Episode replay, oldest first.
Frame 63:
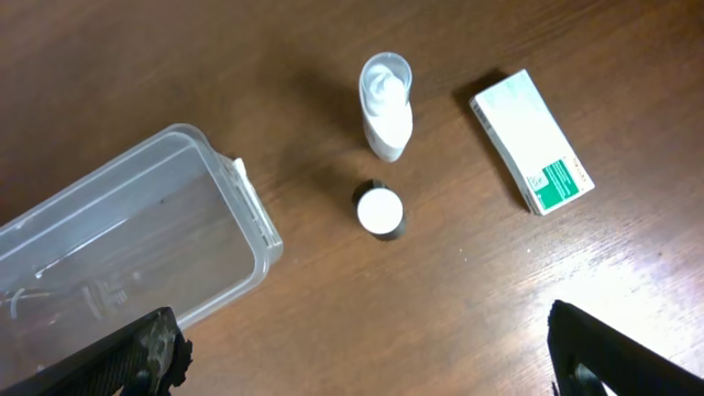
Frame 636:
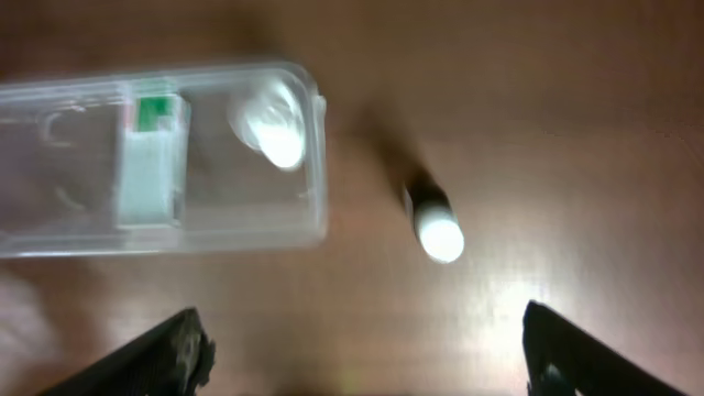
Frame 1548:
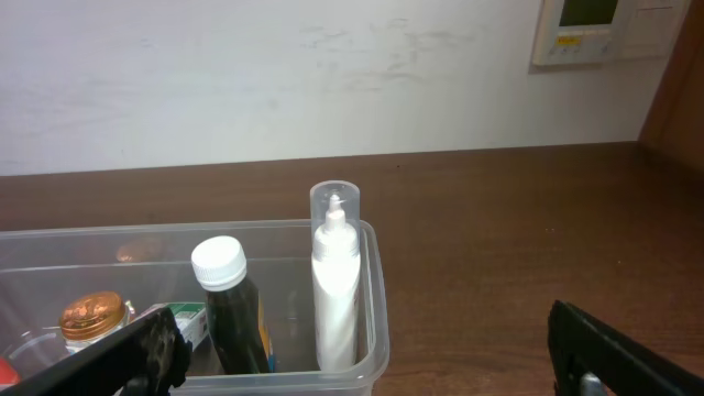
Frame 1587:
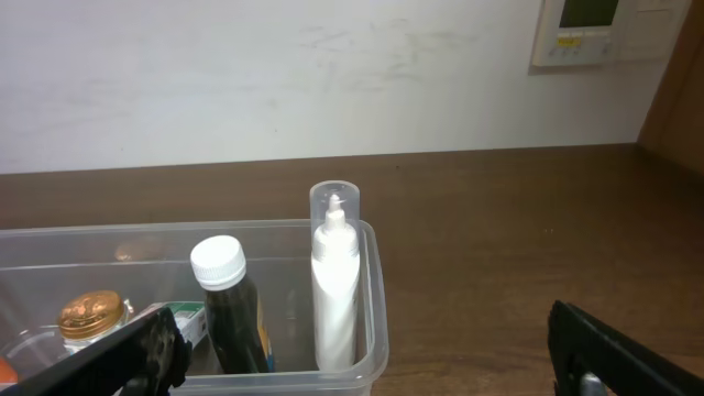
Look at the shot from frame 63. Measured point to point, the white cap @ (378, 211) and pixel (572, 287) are 22.5 cm apart.
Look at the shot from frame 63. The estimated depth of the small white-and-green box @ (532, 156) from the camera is 31.0 cm.
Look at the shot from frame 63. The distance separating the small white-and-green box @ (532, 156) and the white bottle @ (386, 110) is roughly 15.8 cm.
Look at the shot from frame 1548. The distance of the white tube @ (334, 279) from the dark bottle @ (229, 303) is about 6.1 cm.
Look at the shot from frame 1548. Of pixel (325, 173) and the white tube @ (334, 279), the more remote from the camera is pixel (325, 173).
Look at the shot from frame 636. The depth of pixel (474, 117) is 33.7 cm.
